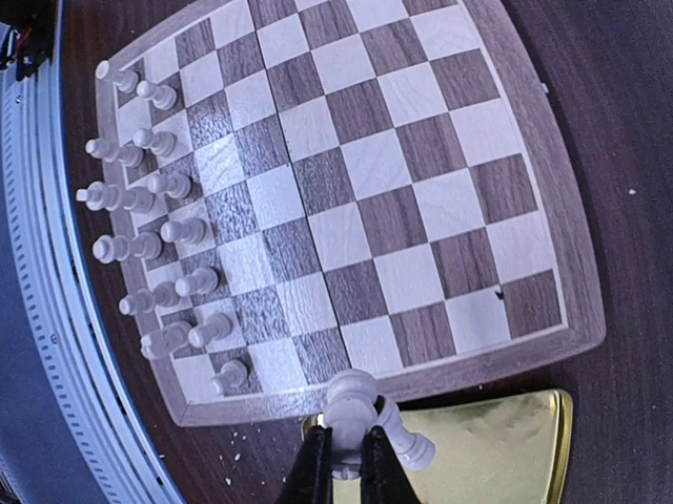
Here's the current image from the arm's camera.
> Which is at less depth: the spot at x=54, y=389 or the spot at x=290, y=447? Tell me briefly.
The spot at x=290, y=447, it seems.
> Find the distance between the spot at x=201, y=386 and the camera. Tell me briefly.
I'd estimate 8.3 inches.
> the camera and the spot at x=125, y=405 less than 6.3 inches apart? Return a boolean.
false
